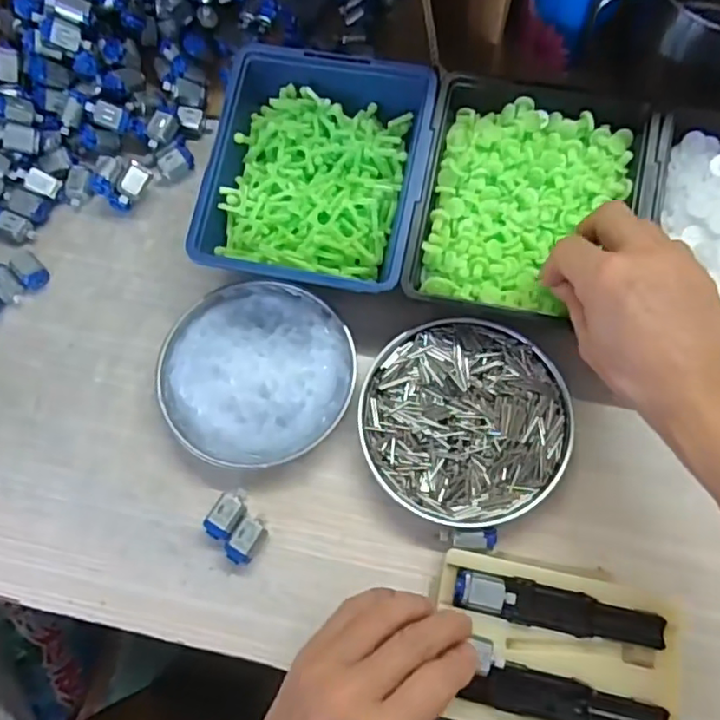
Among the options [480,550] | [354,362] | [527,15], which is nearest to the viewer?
[480,550]

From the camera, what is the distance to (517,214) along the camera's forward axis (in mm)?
391

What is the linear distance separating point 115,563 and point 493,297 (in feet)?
0.976

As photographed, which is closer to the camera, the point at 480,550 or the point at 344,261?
the point at 480,550

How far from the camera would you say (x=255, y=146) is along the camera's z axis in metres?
0.431

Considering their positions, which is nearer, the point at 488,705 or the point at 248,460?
the point at 488,705

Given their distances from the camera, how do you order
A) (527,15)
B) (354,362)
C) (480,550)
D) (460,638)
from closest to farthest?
(460,638)
(480,550)
(354,362)
(527,15)

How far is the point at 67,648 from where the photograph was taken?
63.2 cm

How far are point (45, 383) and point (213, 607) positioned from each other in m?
0.201

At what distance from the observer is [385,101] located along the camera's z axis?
1.424 ft

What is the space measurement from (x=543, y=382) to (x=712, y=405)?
0.124 metres

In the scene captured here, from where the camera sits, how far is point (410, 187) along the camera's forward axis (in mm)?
395

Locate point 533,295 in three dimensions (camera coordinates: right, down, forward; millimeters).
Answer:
(113, -42, 386)

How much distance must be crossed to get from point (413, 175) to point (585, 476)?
23.5 cm

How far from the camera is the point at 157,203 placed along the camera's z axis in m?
0.476

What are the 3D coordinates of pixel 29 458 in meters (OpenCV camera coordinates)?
(-0.227, 0.068, 0.409)

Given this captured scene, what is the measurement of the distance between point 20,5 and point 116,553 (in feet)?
1.384

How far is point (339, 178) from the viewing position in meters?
0.429

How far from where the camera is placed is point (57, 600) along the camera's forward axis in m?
0.377

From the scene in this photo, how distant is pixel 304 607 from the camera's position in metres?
0.373

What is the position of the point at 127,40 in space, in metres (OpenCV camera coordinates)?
(-0.196, -0.268, 0.499)

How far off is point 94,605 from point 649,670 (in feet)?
1.098
